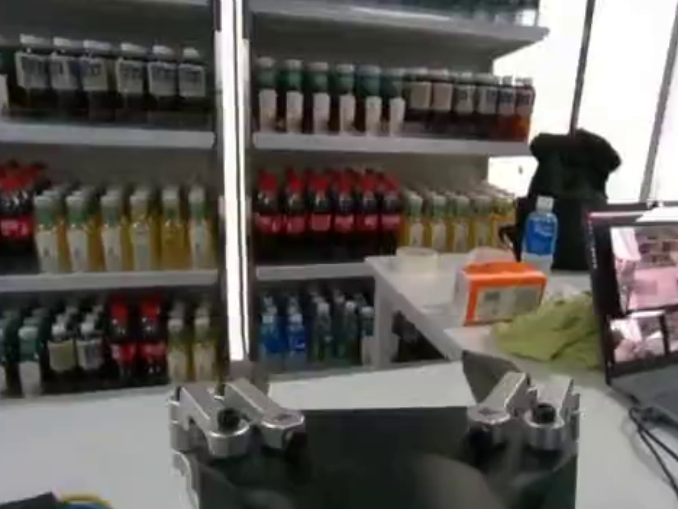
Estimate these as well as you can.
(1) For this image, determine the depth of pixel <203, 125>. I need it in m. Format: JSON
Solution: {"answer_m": 1.29}
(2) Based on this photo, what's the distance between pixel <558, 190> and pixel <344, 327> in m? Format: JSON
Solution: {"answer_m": 0.70}
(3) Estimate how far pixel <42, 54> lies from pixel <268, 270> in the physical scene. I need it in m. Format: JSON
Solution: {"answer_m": 0.74}
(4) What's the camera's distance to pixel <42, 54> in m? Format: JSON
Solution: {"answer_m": 1.17}
